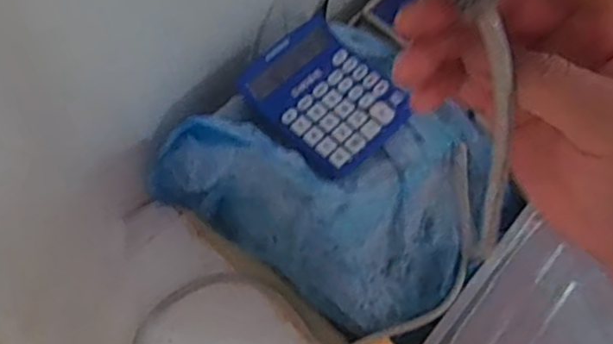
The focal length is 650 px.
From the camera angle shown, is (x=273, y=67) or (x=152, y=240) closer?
(x=273, y=67)

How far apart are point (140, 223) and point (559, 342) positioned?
466 millimetres

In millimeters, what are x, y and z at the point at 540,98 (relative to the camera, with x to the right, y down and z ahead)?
(92, -29, 263)

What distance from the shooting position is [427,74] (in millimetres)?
269

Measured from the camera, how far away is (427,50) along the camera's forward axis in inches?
10.56

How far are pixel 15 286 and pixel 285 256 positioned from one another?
0.28 m

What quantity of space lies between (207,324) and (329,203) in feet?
0.69

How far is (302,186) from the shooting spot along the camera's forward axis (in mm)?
575

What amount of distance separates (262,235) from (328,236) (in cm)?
9.6

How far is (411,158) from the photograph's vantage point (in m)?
0.65

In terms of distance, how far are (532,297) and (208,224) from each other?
1.176ft

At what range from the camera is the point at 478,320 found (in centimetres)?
66.8

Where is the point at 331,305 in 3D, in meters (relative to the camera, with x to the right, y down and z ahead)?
(0.024, 0.136, 0.650)

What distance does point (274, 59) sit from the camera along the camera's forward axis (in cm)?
66.8

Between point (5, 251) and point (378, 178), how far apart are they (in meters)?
0.38

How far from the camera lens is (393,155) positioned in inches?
25.41

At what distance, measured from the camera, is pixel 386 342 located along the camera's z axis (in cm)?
63.7

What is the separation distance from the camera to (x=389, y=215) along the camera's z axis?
64.4 centimetres

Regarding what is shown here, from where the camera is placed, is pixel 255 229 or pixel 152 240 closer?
pixel 255 229

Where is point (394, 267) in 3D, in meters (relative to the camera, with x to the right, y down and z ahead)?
(0.089, 0.099, 0.661)
